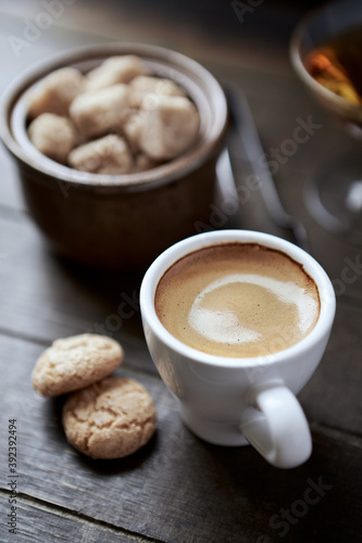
[request] Measure the width of the white espresso cup at (240,380) from the image. No need to be exact.
[reply] roughly 5 cm
[request] How far is the cup handle at (277,426) to the white espresso cup at (240,380)? No need to be exact.
[reply] roughly 2 cm
[request] How wide must the gripper open to fit around the amaretti cookie at (110,418)? No need to be exact.
[reply] roughly 3 cm
